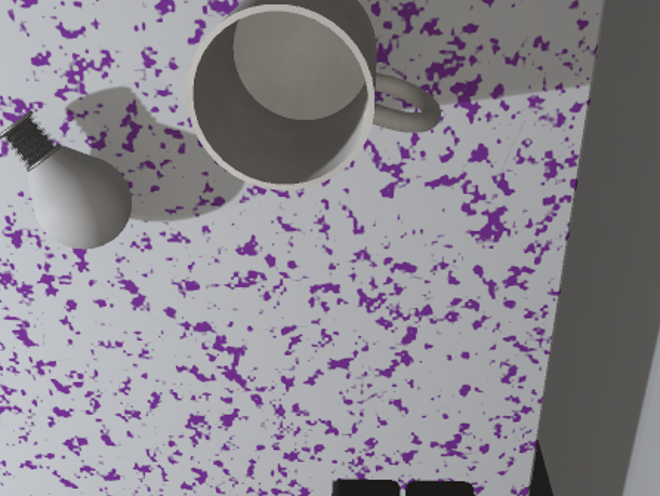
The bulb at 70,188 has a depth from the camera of 0.46 metres.
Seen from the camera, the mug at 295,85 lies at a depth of 0.47 metres.
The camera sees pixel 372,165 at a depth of 0.49 metres.
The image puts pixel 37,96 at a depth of 0.49 metres.
